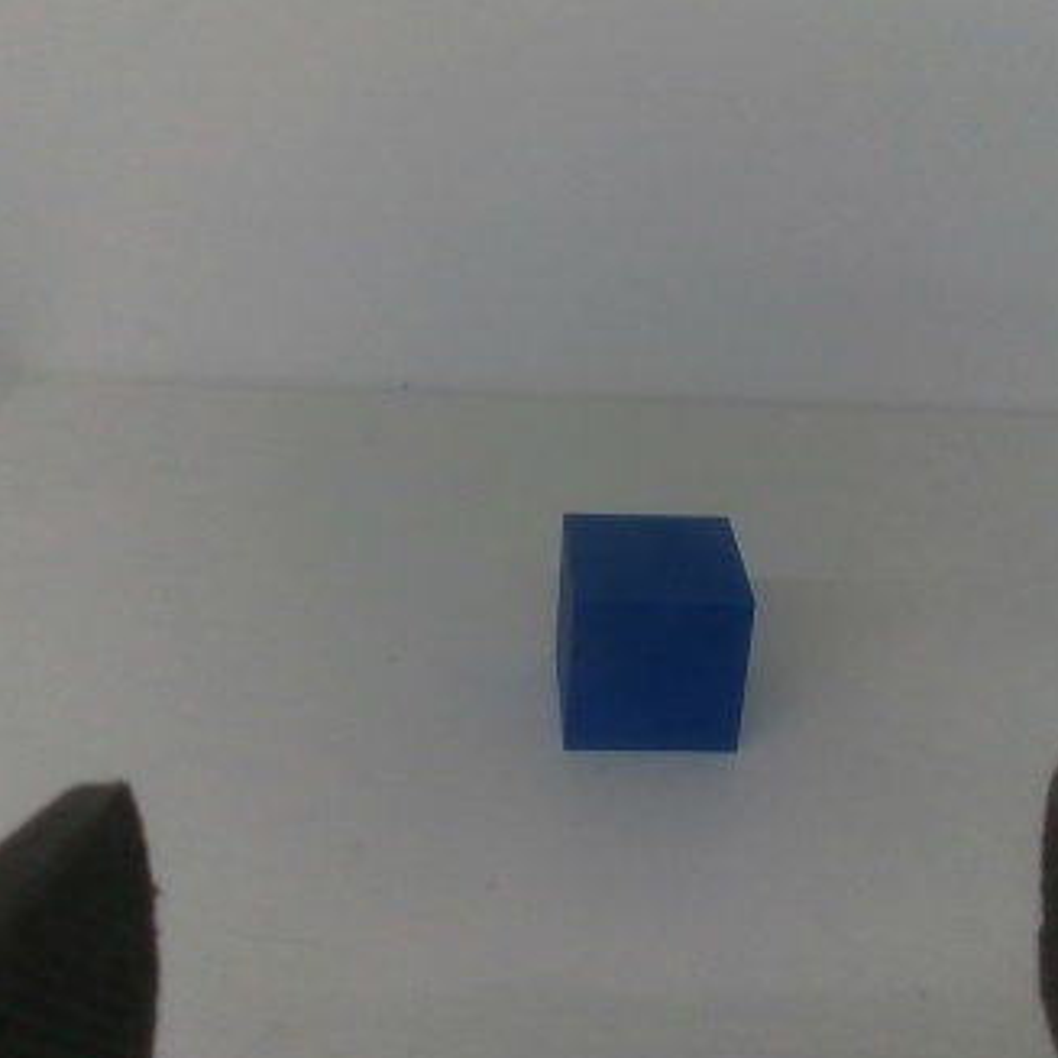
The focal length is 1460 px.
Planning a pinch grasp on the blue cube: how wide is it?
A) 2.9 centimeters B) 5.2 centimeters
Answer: B)
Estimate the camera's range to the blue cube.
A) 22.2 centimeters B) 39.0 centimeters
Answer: B)
